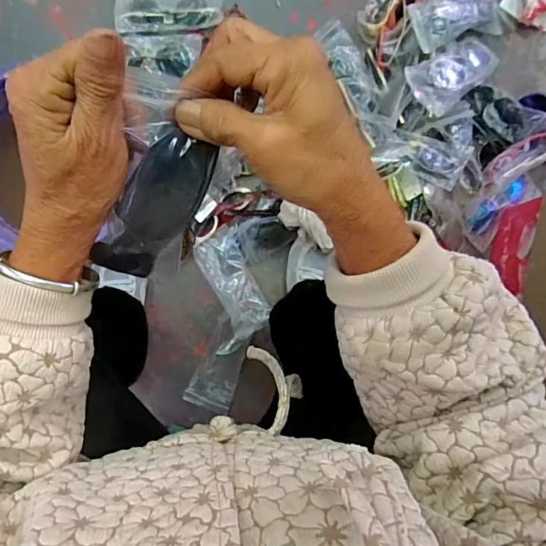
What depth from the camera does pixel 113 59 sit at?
7.40 inches

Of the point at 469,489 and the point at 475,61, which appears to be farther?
the point at 475,61

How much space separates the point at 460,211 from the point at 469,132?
0.144 metres

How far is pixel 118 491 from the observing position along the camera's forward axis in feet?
0.712

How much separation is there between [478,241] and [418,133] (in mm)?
221

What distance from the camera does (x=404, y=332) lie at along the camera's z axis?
0.792 feet

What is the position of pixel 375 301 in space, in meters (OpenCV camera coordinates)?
(0.057, 0.017, 0.256)

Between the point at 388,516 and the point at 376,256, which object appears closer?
the point at 388,516

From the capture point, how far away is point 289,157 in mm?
215

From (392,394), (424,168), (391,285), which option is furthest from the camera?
(424,168)

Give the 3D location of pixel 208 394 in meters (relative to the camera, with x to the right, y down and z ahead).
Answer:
(-0.114, 0.212, 0.736)

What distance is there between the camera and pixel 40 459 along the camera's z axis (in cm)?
25.5

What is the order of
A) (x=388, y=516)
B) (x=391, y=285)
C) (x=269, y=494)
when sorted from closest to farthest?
(x=388, y=516) → (x=269, y=494) → (x=391, y=285)

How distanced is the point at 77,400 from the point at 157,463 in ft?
0.300

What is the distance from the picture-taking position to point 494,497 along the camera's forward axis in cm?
22.1

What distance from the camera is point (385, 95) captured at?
2.567ft

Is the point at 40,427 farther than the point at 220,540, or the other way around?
the point at 40,427

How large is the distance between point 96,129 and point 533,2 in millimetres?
904

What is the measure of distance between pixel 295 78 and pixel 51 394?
21.9cm

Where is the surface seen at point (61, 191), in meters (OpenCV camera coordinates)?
(-0.107, -0.041, 0.211)

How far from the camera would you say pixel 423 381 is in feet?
0.808

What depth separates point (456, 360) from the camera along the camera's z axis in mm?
245

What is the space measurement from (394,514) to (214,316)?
2.015ft
